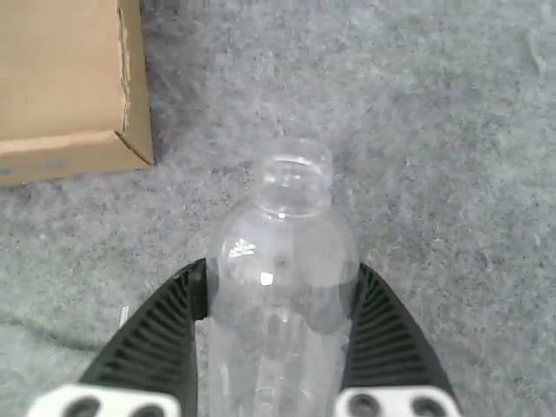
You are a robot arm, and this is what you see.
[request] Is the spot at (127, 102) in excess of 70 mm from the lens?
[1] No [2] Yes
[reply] 2
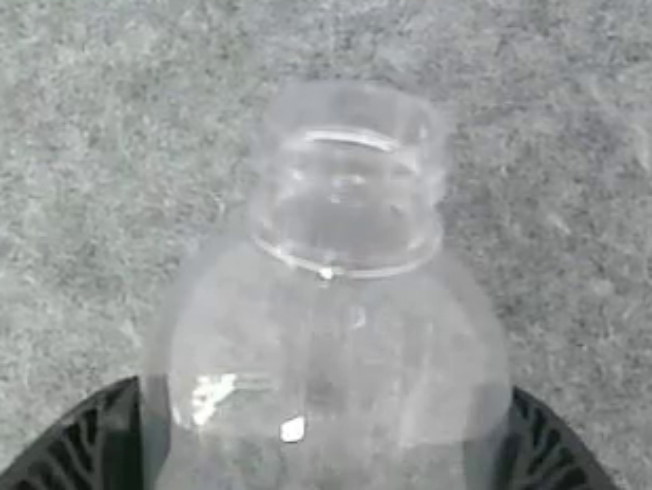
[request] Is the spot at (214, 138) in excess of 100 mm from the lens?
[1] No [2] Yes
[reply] 2
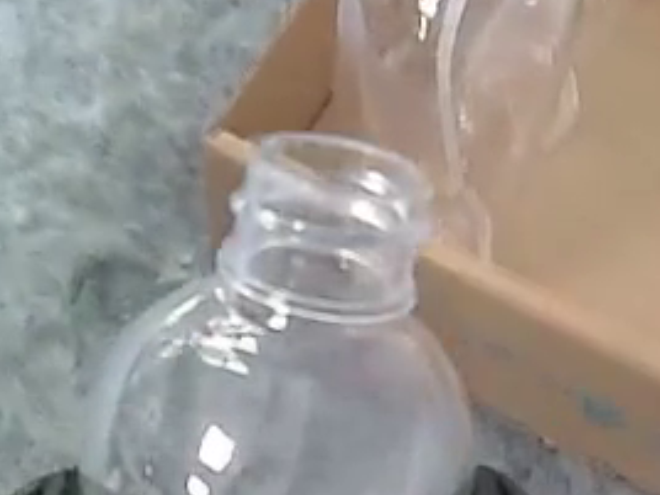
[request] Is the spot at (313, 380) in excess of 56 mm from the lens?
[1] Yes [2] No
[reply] 1
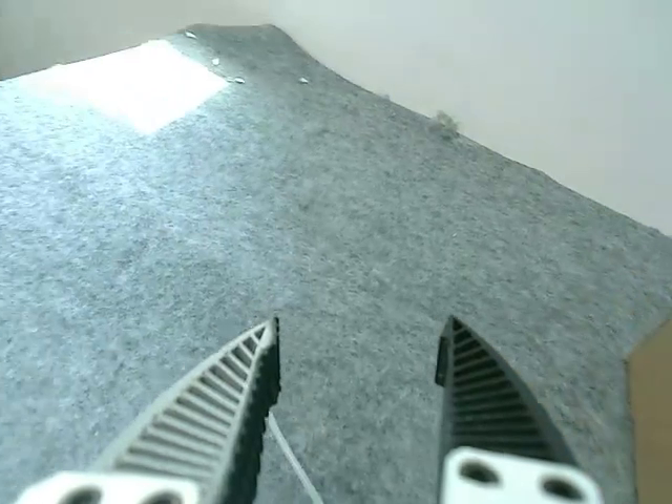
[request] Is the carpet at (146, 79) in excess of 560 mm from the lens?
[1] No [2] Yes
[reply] 1
